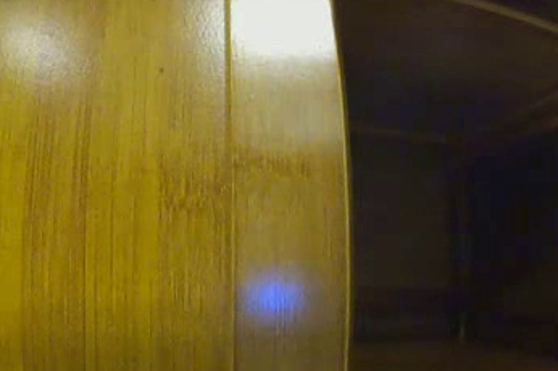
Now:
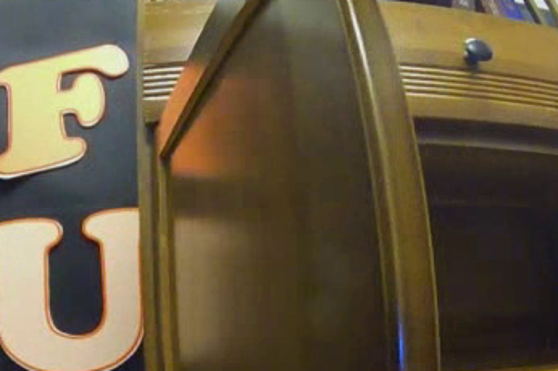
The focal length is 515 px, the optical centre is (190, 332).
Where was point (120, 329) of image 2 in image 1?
out of view
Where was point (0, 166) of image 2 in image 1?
out of view
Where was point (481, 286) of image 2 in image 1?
[364, 246]
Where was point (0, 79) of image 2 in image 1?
out of view
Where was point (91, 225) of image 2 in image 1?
out of view
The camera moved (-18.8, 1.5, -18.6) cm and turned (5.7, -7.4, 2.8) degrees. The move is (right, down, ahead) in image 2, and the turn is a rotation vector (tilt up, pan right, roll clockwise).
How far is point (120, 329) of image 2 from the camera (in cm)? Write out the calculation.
Same point in image 1: out of view, so can't triangulate
Estimated depth ≈ 85.0 cm
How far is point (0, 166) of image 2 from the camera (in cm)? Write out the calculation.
Same point in image 1: out of view, so can't triangulate
Estimated depth ≈ 87.2 cm
